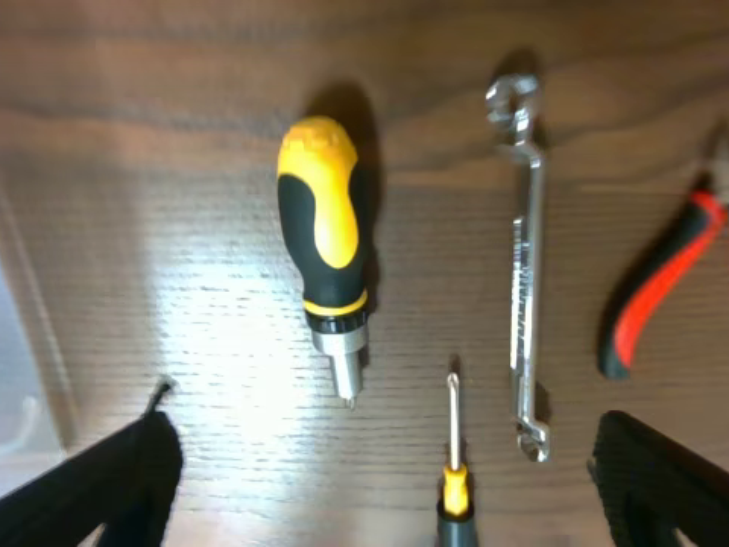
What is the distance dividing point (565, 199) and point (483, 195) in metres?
0.032

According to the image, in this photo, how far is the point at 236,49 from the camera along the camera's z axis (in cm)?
17.0

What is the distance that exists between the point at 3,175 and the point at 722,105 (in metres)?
0.268

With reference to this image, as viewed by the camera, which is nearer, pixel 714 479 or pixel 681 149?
pixel 714 479

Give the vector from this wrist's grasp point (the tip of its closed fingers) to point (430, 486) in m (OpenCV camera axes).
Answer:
(0.029, 0.071, 0.147)

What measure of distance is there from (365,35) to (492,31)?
4.4 centimetres

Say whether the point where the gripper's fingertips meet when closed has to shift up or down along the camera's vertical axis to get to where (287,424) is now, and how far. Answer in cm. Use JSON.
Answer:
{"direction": "down", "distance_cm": 3.5}

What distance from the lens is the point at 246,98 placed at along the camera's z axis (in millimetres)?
176

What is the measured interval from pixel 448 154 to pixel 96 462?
149 millimetres

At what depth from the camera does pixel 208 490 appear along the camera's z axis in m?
0.244

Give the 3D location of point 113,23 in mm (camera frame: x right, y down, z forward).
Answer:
(-85, -85, 168)

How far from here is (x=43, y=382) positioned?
22.1 cm

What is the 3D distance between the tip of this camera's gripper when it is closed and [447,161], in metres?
0.120

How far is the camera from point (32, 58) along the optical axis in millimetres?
173

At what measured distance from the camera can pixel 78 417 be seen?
0.228 m

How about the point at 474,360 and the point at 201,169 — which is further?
the point at 474,360

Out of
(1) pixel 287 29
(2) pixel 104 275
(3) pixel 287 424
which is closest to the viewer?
(1) pixel 287 29

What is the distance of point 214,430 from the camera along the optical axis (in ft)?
0.756

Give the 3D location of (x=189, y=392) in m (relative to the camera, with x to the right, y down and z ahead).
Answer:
(-0.078, 0.053, 0.223)

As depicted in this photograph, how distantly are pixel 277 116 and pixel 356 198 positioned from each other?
45 mm

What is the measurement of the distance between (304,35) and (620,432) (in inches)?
6.00

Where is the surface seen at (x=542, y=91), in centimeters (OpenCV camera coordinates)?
(6.4, -6.5, 17.4)

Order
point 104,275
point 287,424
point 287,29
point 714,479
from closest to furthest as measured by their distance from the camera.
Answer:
point 714,479 → point 287,29 → point 104,275 → point 287,424

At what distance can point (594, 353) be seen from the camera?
21.2cm

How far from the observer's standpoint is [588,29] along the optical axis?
0.544 feet

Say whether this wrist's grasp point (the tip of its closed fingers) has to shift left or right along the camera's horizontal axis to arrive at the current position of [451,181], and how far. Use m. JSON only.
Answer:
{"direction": "right", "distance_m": 0.030}

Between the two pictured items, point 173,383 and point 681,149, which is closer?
point 681,149
